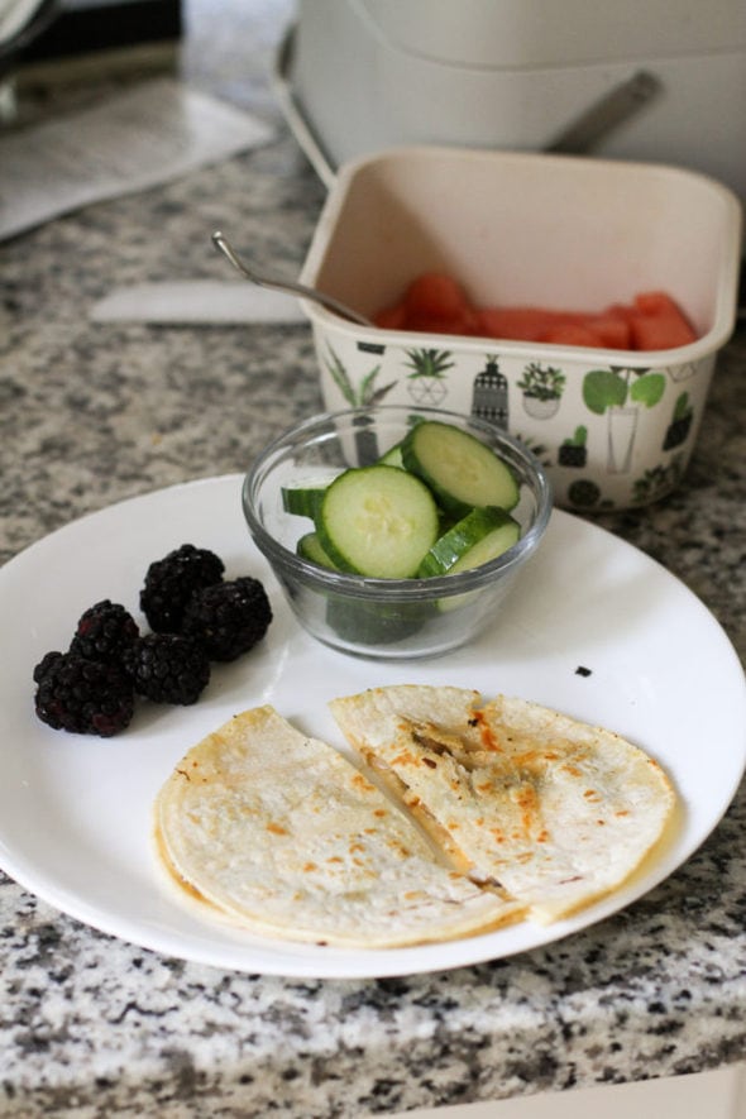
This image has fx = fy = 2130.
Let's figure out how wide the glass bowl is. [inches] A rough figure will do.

4

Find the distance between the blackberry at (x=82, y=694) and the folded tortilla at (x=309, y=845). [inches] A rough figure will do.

4

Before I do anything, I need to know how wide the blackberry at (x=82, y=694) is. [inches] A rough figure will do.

1

